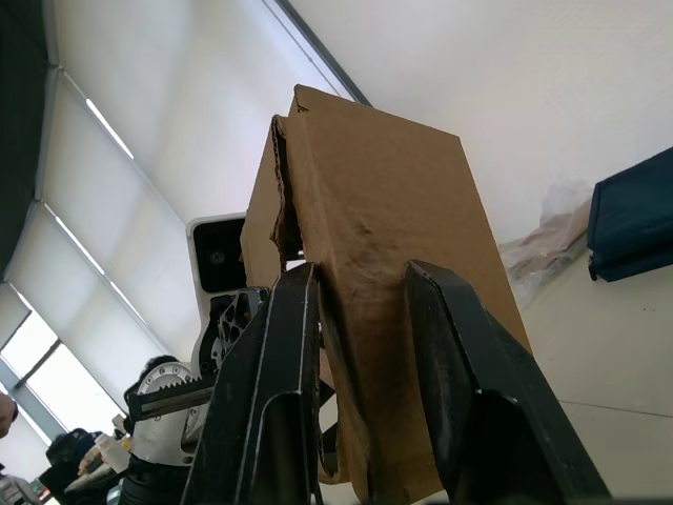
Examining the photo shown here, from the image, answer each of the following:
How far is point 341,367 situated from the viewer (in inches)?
3.82

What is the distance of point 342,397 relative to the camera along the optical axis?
98mm

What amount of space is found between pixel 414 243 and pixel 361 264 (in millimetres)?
25

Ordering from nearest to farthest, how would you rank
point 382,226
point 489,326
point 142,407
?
point 489,326 → point 382,226 → point 142,407

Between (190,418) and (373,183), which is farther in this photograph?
(190,418)

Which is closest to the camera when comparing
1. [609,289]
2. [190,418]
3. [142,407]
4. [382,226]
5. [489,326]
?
[489,326]

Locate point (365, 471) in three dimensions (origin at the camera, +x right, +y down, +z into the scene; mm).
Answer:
(6, 48, 88)

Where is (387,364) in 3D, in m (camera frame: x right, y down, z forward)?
(0.011, 0.026, 0.094)

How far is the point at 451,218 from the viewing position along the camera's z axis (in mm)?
129

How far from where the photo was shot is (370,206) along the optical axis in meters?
0.110

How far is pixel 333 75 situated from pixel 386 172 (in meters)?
1.025

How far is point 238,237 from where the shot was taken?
9.29 inches

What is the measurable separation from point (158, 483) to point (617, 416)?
1.138 ft

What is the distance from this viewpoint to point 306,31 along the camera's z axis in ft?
3.418

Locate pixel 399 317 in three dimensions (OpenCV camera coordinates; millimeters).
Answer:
(15, 16, 97)

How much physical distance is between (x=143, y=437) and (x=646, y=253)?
51.9 cm

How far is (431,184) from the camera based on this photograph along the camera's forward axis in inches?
5.13

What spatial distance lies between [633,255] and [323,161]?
49.1 centimetres

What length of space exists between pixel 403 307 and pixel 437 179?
53 mm

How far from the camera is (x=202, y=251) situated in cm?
23.2

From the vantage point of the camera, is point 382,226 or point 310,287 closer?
point 310,287

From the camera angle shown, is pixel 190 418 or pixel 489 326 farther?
pixel 190 418

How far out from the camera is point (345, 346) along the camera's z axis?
0.095 m
